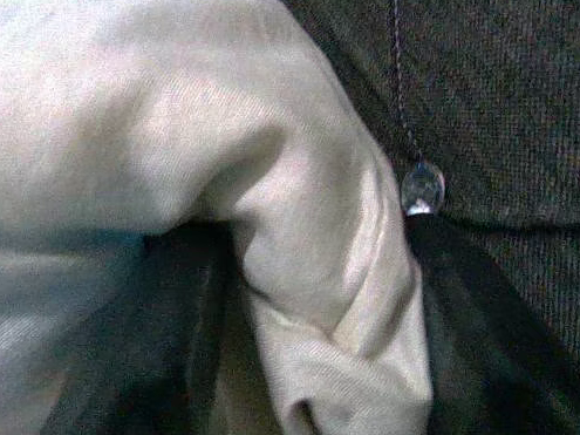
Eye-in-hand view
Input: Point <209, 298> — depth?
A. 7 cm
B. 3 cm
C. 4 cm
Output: A
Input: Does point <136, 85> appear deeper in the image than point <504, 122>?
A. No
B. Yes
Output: A
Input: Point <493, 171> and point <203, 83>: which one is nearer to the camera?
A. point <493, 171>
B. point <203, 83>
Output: B
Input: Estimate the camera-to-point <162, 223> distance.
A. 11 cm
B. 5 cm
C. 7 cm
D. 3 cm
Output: C
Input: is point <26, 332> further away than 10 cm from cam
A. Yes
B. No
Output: B
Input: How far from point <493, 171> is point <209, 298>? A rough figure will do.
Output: 6 cm
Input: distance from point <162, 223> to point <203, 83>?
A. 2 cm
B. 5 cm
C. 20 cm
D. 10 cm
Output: A
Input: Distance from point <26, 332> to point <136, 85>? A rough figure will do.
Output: 4 cm
